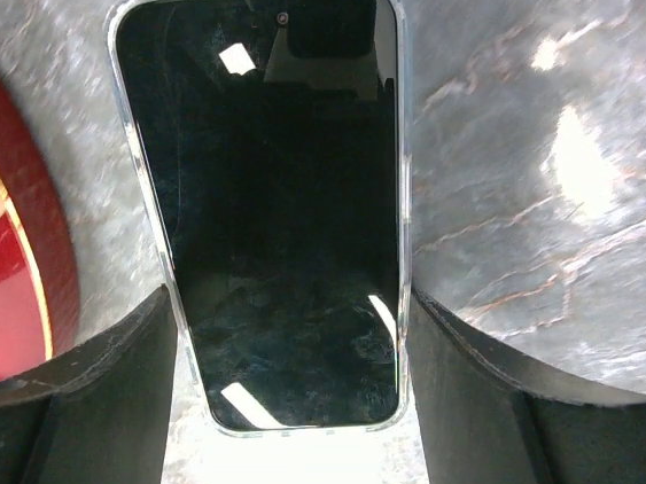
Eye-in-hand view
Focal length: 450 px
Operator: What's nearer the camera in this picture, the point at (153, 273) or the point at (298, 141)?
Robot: The point at (298, 141).
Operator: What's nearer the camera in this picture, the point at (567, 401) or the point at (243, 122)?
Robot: The point at (567, 401).
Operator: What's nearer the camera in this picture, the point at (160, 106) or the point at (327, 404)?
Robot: The point at (160, 106).
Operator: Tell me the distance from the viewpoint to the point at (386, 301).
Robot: 143 mm.
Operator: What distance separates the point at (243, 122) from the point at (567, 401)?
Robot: 94 mm.
